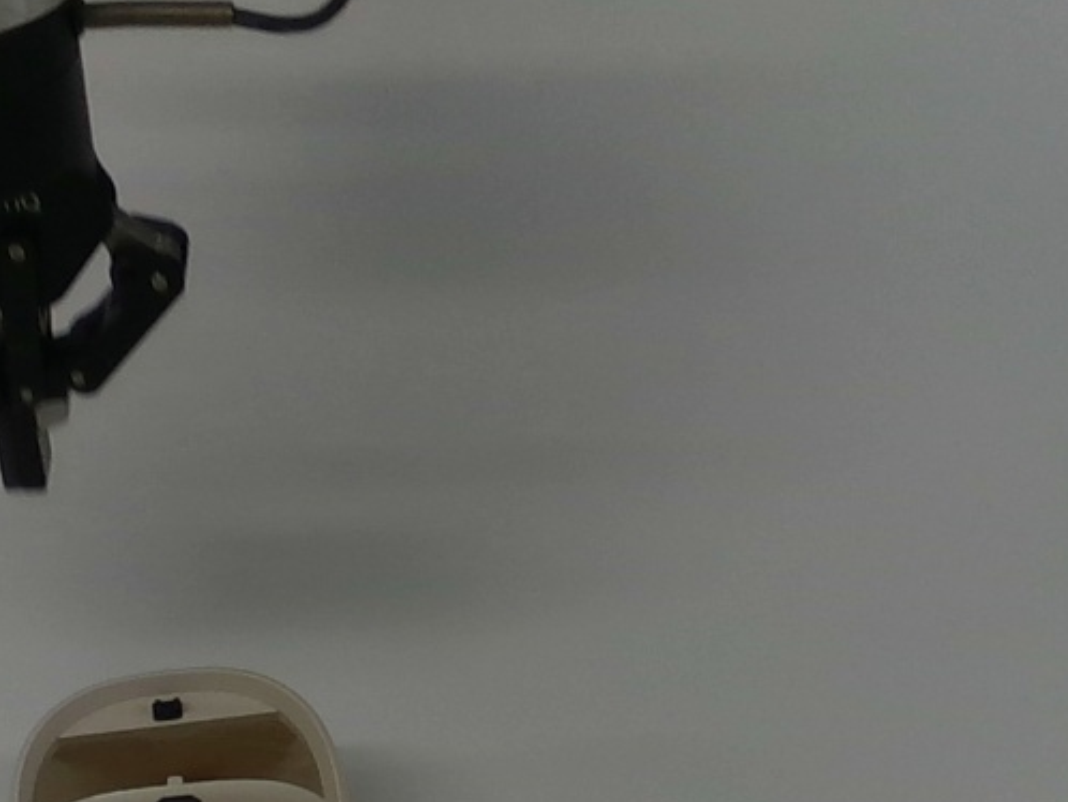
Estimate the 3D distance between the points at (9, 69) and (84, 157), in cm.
4.6
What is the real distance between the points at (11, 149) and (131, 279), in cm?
7.1
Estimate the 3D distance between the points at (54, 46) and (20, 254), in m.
0.069
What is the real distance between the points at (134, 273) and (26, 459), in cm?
8.3
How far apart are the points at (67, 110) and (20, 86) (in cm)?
2.3
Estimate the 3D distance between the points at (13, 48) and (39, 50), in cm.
0.7
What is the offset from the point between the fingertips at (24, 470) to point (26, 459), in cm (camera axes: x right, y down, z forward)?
0.4, -0.2, -1.7
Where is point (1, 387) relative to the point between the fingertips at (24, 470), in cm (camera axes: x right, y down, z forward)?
-0.3, -2.5, -3.0
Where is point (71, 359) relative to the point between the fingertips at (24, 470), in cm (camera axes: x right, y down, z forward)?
2.3, -3.2, -4.8
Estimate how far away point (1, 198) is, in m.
0.553
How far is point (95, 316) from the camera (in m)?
0.632
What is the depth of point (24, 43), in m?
0.532
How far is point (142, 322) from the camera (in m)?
0.610
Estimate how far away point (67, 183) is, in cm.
57.8
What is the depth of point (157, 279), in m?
0.597
